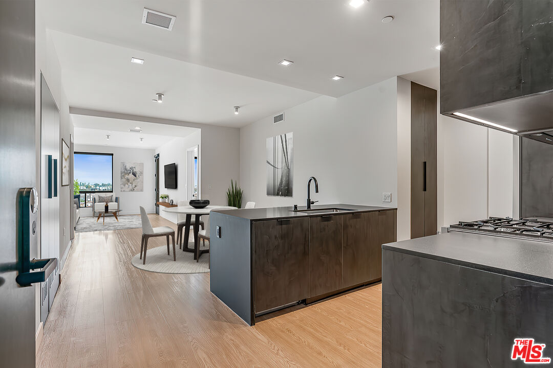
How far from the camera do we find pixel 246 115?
20.6 ft

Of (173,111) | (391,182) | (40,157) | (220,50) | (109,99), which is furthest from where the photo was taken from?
(173,111)

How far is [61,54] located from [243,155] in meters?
4.46

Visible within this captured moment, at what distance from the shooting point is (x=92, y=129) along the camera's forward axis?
7.54m

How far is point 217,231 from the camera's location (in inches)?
115

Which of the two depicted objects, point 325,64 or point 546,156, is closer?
point 546,156

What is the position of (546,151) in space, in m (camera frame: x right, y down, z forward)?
(2.08, -0.25, 2.21)

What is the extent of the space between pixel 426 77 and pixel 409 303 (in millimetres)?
3380

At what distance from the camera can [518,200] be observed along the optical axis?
2404mm

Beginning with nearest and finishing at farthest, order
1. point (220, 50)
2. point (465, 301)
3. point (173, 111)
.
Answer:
point (465, 301) < point (220, 50) < point (173, 111)

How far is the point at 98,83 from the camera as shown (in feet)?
13.9

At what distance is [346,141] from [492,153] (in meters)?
1.90

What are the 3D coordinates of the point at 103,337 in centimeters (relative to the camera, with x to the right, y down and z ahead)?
(-135, 120, 225)

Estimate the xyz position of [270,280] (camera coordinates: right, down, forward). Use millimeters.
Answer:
(-56, 855, 2525)

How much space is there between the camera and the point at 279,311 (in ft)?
8.91

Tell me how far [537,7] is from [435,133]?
3404 mm

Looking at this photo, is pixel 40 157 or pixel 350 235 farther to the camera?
pixel 350 235

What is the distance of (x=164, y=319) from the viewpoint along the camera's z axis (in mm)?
2533

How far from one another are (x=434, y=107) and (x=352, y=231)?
246cm

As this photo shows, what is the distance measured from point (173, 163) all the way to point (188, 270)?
626cm

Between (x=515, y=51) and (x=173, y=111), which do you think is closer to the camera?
(x=515, y=51)

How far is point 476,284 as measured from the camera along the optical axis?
106 centimetres

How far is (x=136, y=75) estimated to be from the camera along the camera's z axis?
3.96 meters
